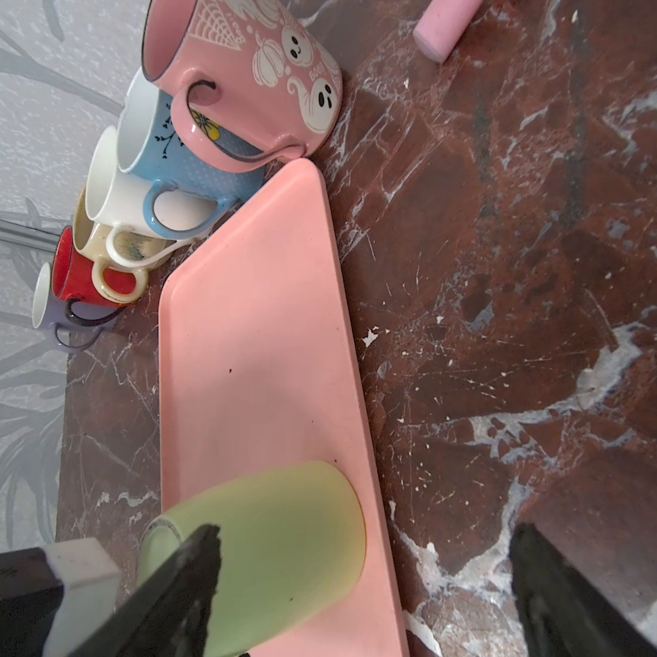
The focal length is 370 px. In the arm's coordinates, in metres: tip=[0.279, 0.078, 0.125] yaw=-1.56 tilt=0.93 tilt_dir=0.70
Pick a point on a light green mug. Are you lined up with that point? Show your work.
Light green mug: pixel (269, 541)
Spot straight below the gripper: (509, 478)
Error right in the picture ≈ -0.092 m
Error up in the picture ≈ -0.027 m
Picture right, in the arm's axes = (cos(yaw), sin(yaw)) = (cos(-1.56), sin(-1.56)) = (0.011, -1.000)
Picture up, in the arm's axes = (-sin(yaw), cos(yaw)) = (1.000, 0.011)
Move = error right * picture right + error up * picture up = -0.092 * (0.011, -1.000) + (-0.027) * (1.000, 0.011) = (-0.028, 0.092) m
New position = tip + move = (0.279, 0.078) + (-0.028, 0.092) = (0.251, 0.170) m
Length of the move = sqrt((-0.028)^2 + 0.092^2) = 0.096 m
Lined up (within 0.02 m)? 0.096 >= 0.02, so no
